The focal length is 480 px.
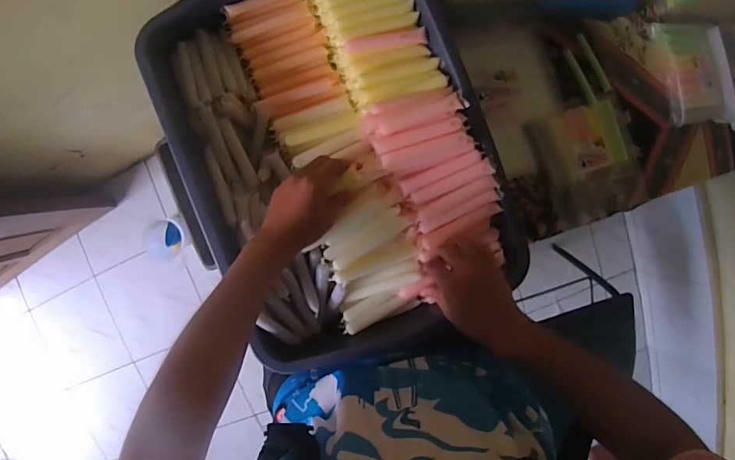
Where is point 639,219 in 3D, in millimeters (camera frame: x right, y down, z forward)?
(901, -66, 1417)

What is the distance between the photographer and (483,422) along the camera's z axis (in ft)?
1.411

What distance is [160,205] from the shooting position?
126.9cm

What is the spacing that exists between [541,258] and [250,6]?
3.848 ft

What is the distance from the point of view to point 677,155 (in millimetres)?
757

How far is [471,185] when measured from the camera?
22.20 inches

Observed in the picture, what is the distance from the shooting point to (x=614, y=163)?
2.387ft

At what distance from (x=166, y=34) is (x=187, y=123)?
0.399ft

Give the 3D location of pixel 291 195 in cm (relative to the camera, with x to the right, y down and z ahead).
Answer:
(-8.3, -3.9, 52.9)

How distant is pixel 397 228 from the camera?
23.49 inches

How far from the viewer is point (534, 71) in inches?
27.71

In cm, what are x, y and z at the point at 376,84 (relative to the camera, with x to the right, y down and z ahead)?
(1.2, -18.1, 57.7)

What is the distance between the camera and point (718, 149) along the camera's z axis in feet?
2.521

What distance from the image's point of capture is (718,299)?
1145 mm
